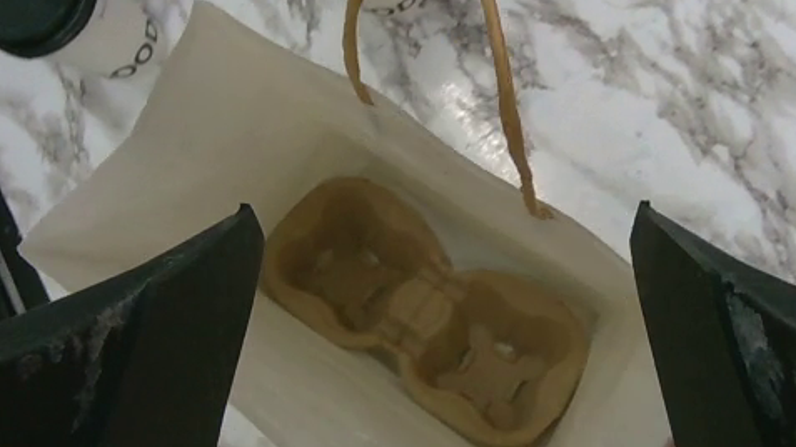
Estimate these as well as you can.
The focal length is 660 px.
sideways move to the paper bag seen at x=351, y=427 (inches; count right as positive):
-1.8
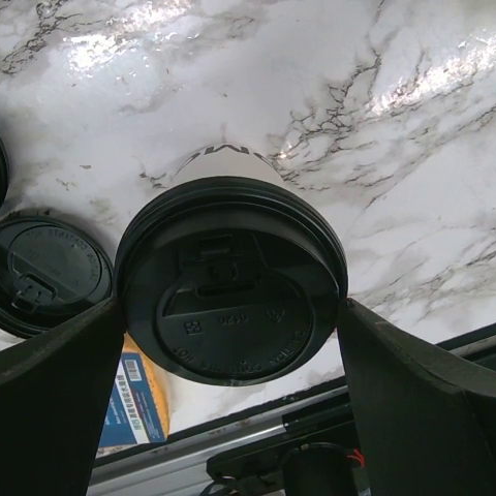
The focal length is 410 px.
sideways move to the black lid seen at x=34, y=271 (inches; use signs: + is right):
-5.3
